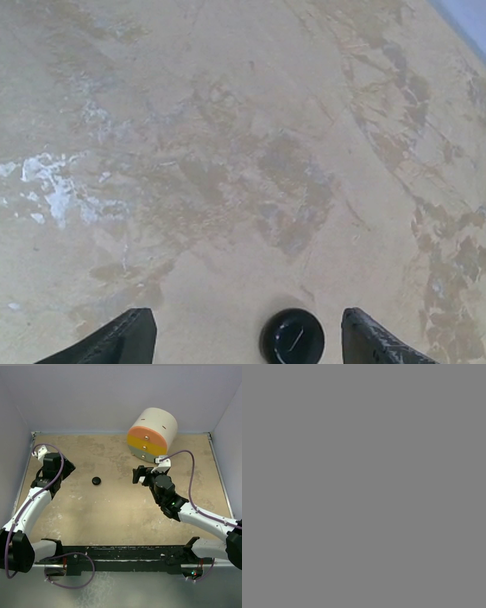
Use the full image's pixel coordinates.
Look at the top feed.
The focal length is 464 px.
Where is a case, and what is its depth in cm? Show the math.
Pixel: (291, 339)
Endpoints: (260, 342), (323, 342)
Size in pixels = 323 - 260 = 63 px
Actual size ~ 4.7 cm
Depth = focal length * actual size / size in pixels = 464 * 4.7 / 63 = 34.6 cm
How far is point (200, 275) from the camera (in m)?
0.318
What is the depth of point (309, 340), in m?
0.335
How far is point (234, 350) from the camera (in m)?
0.327
